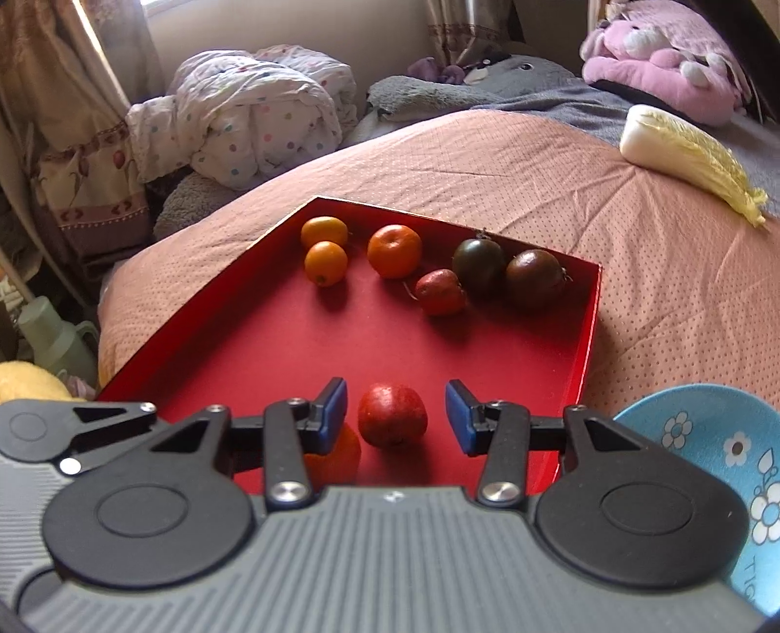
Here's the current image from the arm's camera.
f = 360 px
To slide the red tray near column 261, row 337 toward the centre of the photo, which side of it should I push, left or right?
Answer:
left
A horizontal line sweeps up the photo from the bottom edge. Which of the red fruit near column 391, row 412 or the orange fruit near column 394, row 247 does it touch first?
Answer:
the red fruit
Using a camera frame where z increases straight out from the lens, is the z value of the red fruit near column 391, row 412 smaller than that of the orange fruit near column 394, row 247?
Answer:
yes
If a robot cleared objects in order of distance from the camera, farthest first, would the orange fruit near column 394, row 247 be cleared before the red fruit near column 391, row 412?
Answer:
yes
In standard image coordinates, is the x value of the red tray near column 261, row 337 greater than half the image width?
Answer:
no
